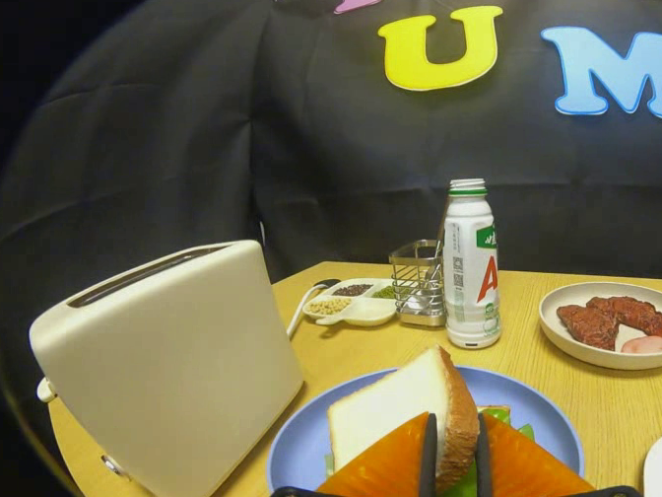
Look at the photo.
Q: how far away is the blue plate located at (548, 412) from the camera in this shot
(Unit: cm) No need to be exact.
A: 16 centimetres
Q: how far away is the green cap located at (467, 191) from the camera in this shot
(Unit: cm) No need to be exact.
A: 30 centimetres
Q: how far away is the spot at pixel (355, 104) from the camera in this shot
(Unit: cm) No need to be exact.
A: 73 centimetres
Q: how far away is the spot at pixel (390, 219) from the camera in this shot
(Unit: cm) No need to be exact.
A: 74 centimetres
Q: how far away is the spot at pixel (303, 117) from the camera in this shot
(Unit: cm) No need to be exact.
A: 83 centimetres
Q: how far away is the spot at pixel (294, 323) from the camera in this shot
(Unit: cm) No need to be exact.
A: 46 centimetres
